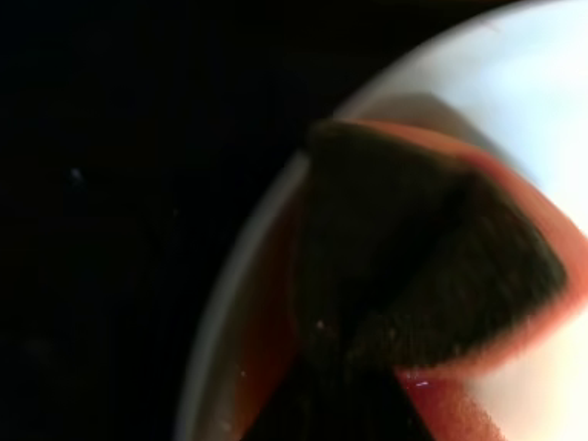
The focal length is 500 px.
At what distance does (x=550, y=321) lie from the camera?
0.11 meters

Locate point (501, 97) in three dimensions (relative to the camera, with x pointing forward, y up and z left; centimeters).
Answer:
(10.6, 2.7, -4.6)

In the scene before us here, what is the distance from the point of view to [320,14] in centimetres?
10.6

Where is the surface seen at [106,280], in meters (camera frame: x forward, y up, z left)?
(0.106, -0.012, 0.038)

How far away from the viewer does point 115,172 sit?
0.10m

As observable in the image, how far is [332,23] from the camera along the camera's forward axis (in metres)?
0.11

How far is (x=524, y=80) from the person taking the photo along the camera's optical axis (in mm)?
105

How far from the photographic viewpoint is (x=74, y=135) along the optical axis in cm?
10.3

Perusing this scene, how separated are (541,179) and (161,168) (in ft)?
0.28

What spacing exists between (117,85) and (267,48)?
0.103 ft

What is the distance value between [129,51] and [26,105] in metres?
0.02

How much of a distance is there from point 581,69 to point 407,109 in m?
0.04

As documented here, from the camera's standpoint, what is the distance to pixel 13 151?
0.333 ft

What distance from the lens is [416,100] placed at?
10.6cm

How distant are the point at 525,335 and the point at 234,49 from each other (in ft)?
0.29

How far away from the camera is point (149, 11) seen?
0.335ft

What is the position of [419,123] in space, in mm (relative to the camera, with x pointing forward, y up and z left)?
(107, 21, -28)

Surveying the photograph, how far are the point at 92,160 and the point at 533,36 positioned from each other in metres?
0.10
